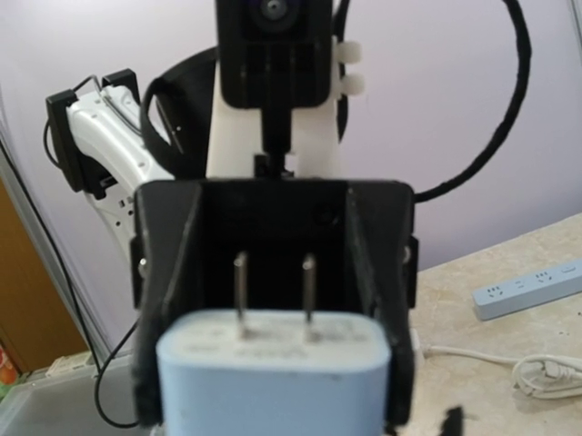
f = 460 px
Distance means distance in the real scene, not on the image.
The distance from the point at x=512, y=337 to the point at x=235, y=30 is 21.2 inches.
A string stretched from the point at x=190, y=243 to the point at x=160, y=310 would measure 1.1 inches.
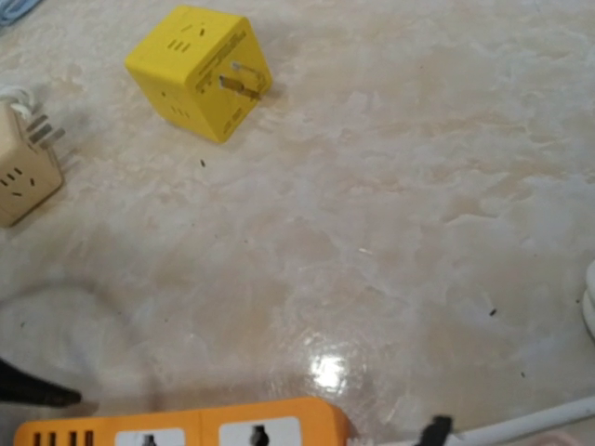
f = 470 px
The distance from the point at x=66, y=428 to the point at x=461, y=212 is 8.6 inches.
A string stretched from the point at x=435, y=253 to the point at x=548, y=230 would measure 2.3 inches.
